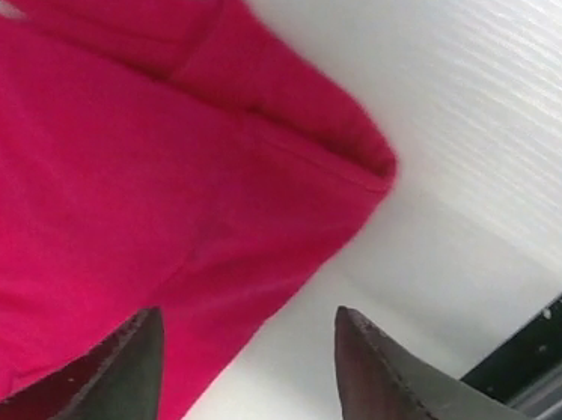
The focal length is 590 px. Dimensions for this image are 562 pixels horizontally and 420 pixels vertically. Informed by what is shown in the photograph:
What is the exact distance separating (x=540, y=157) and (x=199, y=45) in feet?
0.42

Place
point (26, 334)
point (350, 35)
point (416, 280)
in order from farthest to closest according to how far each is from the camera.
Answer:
point (26, 334) → point (416, 280) → point (350, 35)

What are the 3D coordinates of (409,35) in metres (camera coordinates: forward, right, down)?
(0.204, 0.043, -0.058)

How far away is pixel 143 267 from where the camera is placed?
0.910 feet

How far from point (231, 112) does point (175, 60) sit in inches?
1.09

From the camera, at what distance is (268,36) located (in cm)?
21.3

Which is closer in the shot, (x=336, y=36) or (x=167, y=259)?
(x=336, y=36)

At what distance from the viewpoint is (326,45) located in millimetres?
212

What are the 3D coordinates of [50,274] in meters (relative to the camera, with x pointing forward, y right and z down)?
(0.293, -0.117, 0.032)

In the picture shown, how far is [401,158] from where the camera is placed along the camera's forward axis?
0.23m

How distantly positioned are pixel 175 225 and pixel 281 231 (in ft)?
0.16

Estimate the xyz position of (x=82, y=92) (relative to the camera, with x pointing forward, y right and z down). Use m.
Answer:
(0.238, -0.080, -0.047)

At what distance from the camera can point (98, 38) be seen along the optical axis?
220mm

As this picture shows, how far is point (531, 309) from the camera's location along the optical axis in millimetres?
240

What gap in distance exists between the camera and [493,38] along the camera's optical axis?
0.652 feet

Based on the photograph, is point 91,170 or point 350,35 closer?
point 350,35

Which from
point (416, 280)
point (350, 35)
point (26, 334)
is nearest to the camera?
point (350, 35)

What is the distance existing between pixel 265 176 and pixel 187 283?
0.238 feet

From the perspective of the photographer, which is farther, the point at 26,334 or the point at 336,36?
the point at 26,334

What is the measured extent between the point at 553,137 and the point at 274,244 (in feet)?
0.36

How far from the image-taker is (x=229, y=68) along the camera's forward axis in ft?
0.72

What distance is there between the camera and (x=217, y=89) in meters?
0.22
